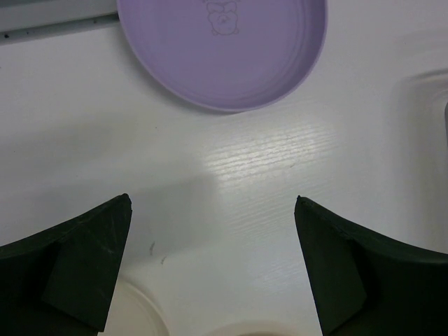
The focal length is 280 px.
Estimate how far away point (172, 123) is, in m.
0.270
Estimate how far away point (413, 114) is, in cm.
32.7
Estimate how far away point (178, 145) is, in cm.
27.1
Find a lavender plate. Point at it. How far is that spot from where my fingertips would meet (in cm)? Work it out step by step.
Where the fingertips would meet: pixel (214, 202), depth ≈ 14.9 cm
Lavender plate: pixel (232, 56), depth ≈ 27.7 cm
Ahead = object depth - fingertip depth = 27.7 - 14.9 = 12.8 cm
Right of the fingertips ≈ 1.3 cm
Down from the fingertips ≈ -13.2 cm
Distance = √(ahead² + right² + down²) = √(12.8² + 1.3² + (-13.2)²) = 18.4 cm
